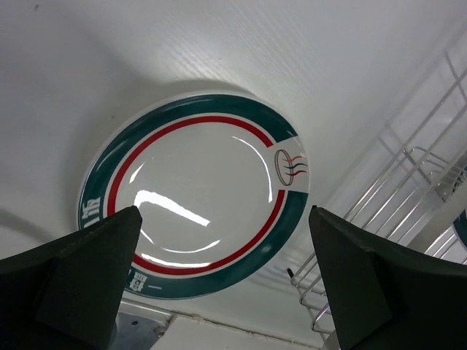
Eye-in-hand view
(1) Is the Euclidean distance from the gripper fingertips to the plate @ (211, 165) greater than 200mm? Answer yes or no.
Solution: No
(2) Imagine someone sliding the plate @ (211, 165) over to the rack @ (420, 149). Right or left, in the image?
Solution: right
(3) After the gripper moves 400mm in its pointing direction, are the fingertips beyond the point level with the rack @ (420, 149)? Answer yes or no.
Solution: Yes
